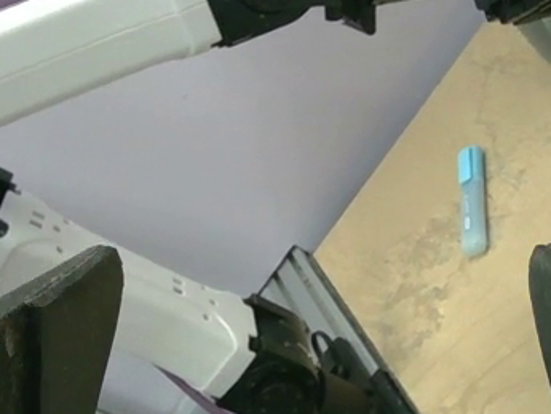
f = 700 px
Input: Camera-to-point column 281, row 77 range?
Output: 760 millimeters.
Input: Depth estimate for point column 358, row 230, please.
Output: 758 millimeters.
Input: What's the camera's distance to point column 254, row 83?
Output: 756 millimeters.
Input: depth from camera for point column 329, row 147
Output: 804 millimeters.
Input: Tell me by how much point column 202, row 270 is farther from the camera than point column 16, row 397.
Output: 727 millimeters.
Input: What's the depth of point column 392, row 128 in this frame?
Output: 812 millimeters.
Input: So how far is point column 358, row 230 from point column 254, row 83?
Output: 196 millimeters.
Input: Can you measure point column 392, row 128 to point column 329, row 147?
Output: 79 millimeters.
